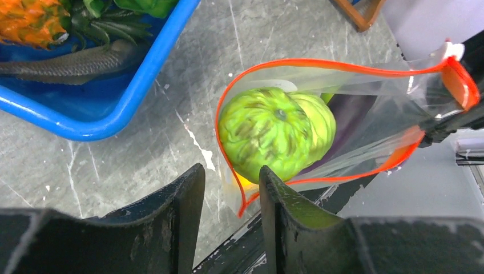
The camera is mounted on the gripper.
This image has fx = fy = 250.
Input: What is the lateral distance, with direction, from the gripper tips to the blue bin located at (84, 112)? Round it.
Output: left by 8 inches
Input: What left-right shift would put the TCP in line with the purple eggplant? Round it.
Output: right by 4 inches
Input: With 6 inches more along my pointing direction, would I still be short of the purple eggplant? Return a boolean.
Output: false
Input: Project the fingertip-to-blue bin vector onto the approach axis: how long is it? Round it.
Output: 6 inches
